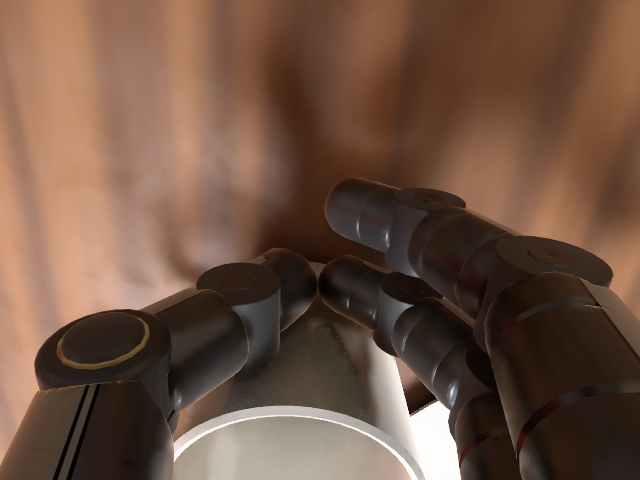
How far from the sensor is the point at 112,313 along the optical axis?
0.340 feet

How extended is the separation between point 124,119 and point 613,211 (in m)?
0.222

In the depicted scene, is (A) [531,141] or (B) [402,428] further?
(A) [531,141]

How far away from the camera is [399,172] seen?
0.614ft

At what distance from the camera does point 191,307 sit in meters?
0.114

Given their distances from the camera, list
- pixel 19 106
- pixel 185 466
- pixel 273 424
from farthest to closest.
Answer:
pixel 273 424, pixel 19 106, pixel 185 466

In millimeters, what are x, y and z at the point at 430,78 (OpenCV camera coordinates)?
(45, -65, 171)

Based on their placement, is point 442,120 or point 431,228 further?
point 442,120

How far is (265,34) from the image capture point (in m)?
0.164

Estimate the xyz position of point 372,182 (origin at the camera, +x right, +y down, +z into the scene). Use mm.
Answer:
(17, -19, 138)

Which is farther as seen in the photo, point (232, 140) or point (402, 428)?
point (232, 140)

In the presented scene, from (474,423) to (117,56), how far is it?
0.179 meters

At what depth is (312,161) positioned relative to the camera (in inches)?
7.30

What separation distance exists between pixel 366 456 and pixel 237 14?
0.190 meters

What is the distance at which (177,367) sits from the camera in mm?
103

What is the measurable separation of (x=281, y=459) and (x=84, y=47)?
7.74 inches

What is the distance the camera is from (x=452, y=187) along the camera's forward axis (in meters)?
0.190

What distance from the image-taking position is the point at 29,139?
183 millimetres

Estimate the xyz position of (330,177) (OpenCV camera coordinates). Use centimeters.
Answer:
(0.5, -2.8, 18.8)

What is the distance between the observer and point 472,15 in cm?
16.1

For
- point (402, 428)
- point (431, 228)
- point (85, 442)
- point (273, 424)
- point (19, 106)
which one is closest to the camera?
point (85, 442)

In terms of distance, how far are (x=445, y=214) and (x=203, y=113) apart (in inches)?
4.52

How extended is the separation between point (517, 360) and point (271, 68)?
14.4cm
